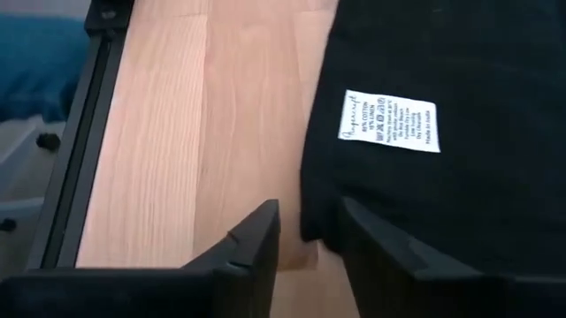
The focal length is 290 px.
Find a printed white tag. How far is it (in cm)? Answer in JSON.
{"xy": [390, 120], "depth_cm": 11.8}
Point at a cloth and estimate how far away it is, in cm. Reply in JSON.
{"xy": [476, 193], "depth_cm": 10.6}
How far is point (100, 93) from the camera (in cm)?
12.9
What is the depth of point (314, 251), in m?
0.098
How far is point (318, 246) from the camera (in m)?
0.099
